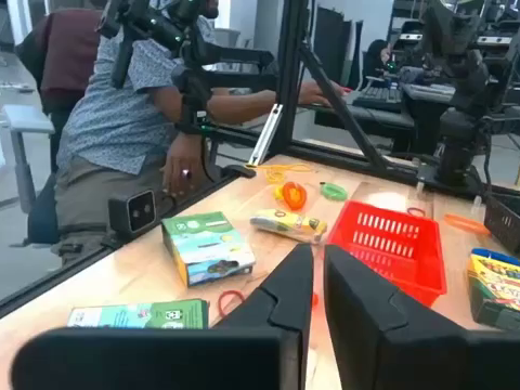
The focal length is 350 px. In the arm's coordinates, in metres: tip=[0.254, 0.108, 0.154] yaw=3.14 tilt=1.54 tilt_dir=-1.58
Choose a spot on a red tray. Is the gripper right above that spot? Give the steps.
Red tray: at (390, 244)
Where the gripper would land: below the picture
Offset right in the picture: about 0.140 m
Offset up in the picture: about 0.297 m
Picture right, in the arm's axes = (cos(yaw), sin(yaw)) = (cos(3.14), sin(3.14)) = (-1.000, 0.002)
Picture up, in the arm's axes = (-sin(yaw), cos(yaw)) = (-0.002, -1.000)
Move = offset right * picture right + offset up * picture up = 0.140 * (-1.000, 0.002) + 0.297 * (-0.002, -1.000) = (-0.141, -0.297) m
Goal = tip + move = (0.254, 0.108) + (-0.141, -0.297) = (0.113, -0.189) m
Distance to move = sqrt((-0.141)^2 + (-0.297)^2) = 0.329 m
Lined up (within 0.02 m)? 0.329 >= 0.02, so no
